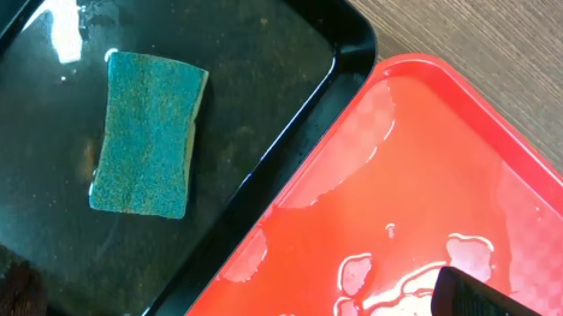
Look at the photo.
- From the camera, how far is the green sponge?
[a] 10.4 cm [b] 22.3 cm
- [b]
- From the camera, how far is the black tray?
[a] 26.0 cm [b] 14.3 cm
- [a]
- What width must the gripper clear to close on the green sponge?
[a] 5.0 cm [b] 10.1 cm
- [a]
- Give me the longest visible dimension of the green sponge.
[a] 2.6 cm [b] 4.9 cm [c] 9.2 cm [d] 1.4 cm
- [c]
